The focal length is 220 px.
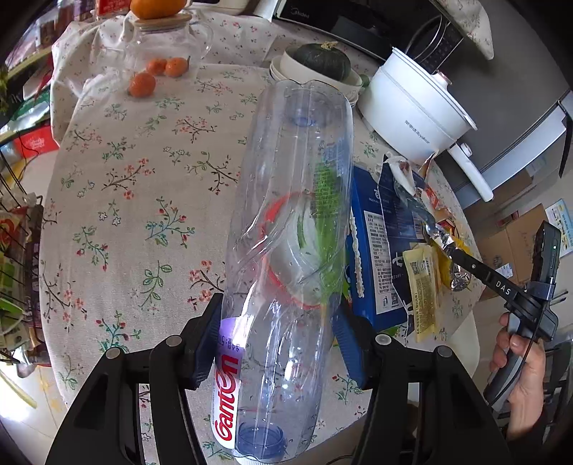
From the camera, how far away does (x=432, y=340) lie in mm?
245

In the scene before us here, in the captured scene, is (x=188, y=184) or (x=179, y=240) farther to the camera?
(x=188, y=184)

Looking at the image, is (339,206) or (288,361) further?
(339,206)

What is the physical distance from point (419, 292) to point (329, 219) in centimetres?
15.8

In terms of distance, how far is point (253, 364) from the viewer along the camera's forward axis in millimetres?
79

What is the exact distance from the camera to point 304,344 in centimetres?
8.5

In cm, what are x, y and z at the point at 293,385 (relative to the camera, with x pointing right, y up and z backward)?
(0.6, -6.2, -7.9)

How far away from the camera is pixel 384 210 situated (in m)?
0.208

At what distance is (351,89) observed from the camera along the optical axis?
29.8 centimetres

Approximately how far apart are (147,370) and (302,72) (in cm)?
40.3

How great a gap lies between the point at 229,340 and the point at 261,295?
0.078 feet

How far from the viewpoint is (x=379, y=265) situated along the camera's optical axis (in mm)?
189

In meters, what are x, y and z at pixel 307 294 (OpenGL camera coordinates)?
(0.011, -0.023, -0.091)

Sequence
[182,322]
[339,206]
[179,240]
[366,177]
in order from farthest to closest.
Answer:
[366,177]
[179,240]
[182,322]
[339,206]

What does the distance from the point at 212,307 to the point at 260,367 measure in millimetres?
36

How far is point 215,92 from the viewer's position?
291 millimetres

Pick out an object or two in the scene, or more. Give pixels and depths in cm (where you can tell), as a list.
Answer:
- dark green squash (322, 61): 27.3 cm
- white electric pot (419, 114): 29.6 cm
- flattened blue box (372, 258): 18.8 cm
- pale yellow packet (424, 286): 18.7 cm
- clear plastic bottle (290, 229)
- bench (143, 186): 19.5 cm

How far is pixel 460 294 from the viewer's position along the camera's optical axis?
1.019 ft
